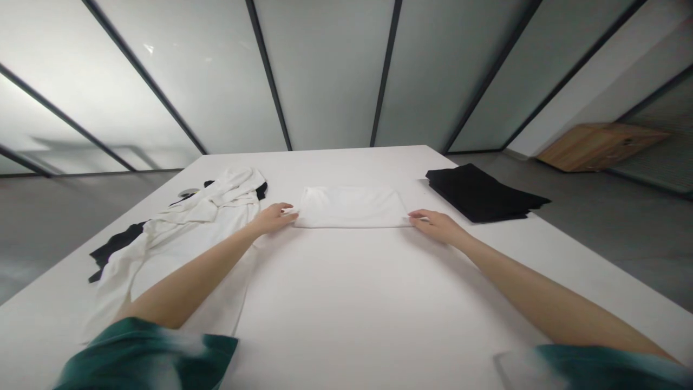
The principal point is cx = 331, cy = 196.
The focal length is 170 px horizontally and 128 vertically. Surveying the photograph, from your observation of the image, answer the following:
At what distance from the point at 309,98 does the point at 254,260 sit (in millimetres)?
1874

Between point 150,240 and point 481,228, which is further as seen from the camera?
point 481,228

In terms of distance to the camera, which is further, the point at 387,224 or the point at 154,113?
the point at 154,113

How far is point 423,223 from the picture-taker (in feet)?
1.28

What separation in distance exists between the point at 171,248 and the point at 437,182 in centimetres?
80.4

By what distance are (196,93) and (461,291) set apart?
7.999ft

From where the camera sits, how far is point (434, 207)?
511mm

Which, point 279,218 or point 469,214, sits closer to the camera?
point 279,218

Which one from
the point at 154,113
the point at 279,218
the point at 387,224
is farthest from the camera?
the point at 154,113

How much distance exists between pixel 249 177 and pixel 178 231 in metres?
0.32

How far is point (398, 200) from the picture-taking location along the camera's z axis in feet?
1.72

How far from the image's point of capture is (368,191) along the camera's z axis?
0.55 m

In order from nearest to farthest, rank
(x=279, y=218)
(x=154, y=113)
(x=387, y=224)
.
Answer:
1. (x=279, y=218)
2. (x=387, y=224)
3. (x=154, y=113)

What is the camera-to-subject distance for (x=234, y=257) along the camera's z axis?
319 millimetres

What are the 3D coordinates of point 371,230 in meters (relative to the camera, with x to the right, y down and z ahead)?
(0.106, 0.122, 0.449)

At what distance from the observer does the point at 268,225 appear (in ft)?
1.19

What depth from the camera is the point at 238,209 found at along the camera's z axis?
51.8cm

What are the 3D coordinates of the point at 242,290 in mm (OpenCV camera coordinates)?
(-171, 243, 325)

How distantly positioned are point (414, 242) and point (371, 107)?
75.29 inches

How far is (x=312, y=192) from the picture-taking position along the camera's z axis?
0.56 m

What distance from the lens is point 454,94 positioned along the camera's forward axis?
1.63m

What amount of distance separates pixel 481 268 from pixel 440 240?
0.277ft

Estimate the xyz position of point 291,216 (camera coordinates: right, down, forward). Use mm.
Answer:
(-96, 66, 403)
